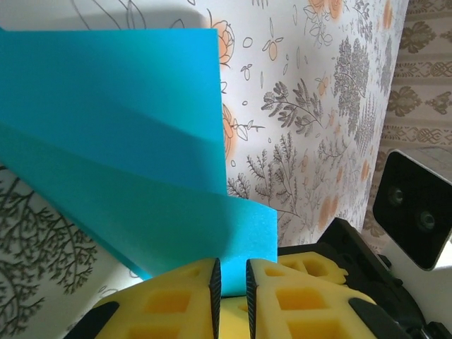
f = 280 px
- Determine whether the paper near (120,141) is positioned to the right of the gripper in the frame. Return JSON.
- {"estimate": false}
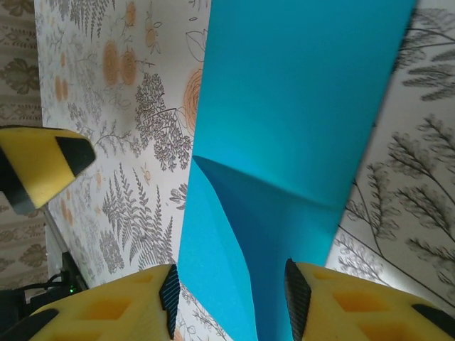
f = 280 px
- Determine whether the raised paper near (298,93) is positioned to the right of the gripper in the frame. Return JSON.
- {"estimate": true}
